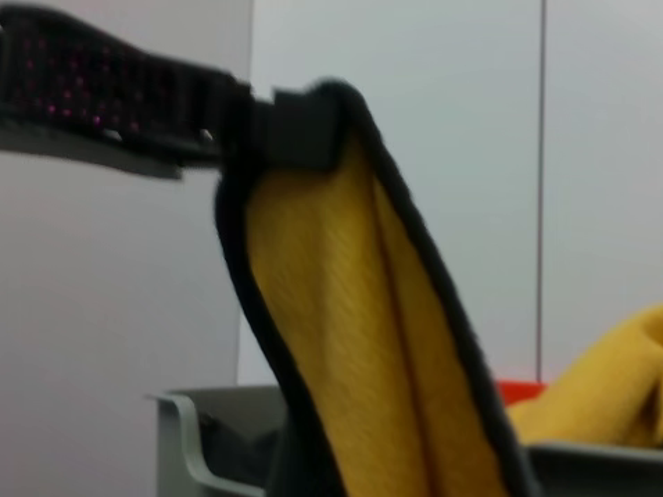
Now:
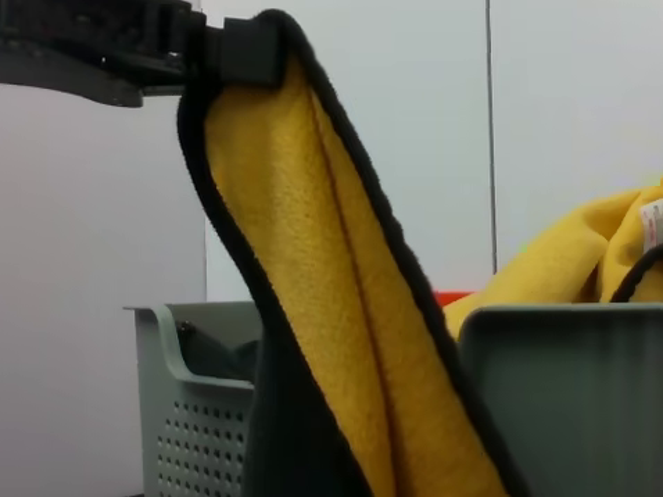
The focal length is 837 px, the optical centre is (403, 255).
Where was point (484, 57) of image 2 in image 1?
[534, 139]
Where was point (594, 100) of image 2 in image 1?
[650, 190]
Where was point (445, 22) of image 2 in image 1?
[495, 102]
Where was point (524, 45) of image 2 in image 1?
[577, 129]
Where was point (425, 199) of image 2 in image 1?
[466, 281]
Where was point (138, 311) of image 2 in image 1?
[159, 402]
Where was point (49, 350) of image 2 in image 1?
[72, 418]
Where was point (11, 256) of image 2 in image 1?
[42, 320]
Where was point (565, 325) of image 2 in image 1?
[628, 472]
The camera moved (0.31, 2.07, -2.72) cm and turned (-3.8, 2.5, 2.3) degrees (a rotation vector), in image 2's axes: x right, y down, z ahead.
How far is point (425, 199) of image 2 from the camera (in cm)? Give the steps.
In image 1: (466, 281)
Lens distortion: small
Corrected for the turn = (466, 281) rotated by (3.8, -2.5, -2.3) degrees = (429, 224)
Parallax in y = 224 − 199 = 25 px
Pixels from centre = 224 − 255 = -31 px
Depth = (focal length × move down − pixels from centre × move ahead) / parallax = (837 × 2.07 − (-31) × (-2.72)) / 25 = (1732.59 − 84.32) / 25 = 1648.27 / 25 = 65.9 cm
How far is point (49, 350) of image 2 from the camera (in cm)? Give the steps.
In image 1: (72, 418)
Lens distortion: small
Corrected for the turn = (72, 418) rotated by (3.8, -2.5, -2.3) degrees = (39, 377)
Parallax in y = 377 − 350 = 27 px
Pixels from centre = 377 − 255 = 122 px
Depth = (focal length × move down − pixels from centre × move ahead) / parallax = (837 × 2.07 − 122 × (-2.72)) / 27 = (1732.59 − (-331.84)) / 27 = 2064.43 / 27 = 76.5 cm
